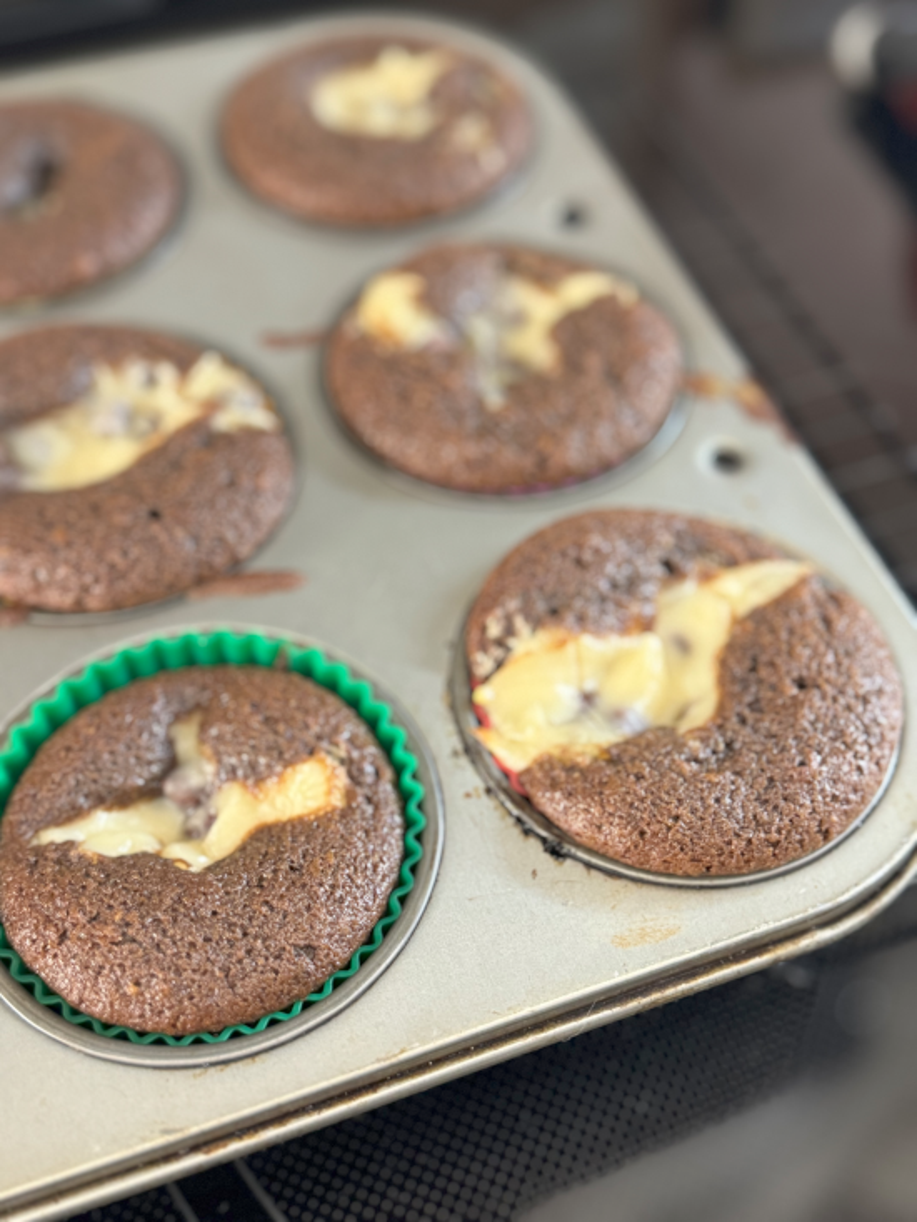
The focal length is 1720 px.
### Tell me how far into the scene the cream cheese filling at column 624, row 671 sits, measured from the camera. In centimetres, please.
approx. 26.9 centimetres

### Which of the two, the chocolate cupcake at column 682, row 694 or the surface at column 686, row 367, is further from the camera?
the surface at column 686, row 367

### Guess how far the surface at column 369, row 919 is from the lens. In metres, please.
approx. 0.250 metres

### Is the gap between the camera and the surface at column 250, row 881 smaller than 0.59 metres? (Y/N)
Y

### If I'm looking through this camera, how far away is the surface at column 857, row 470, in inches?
approx. 13.0 inches

